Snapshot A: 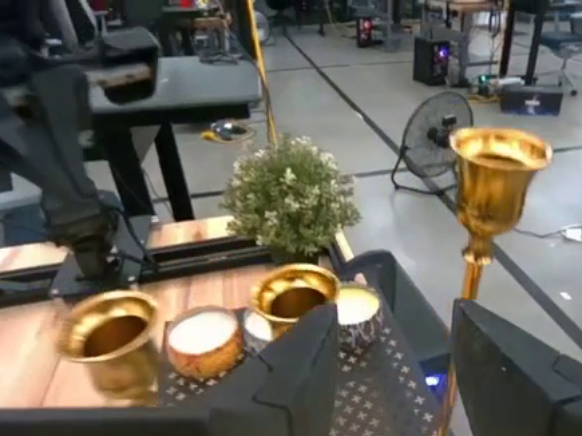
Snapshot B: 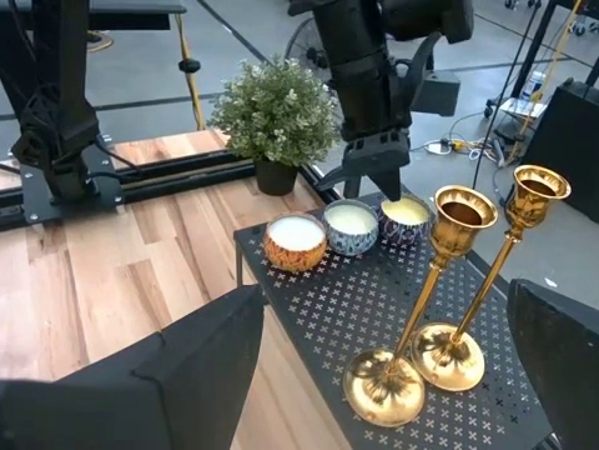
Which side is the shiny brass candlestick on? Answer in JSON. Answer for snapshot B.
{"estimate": "right"}
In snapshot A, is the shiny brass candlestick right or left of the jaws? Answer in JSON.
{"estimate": "left"}
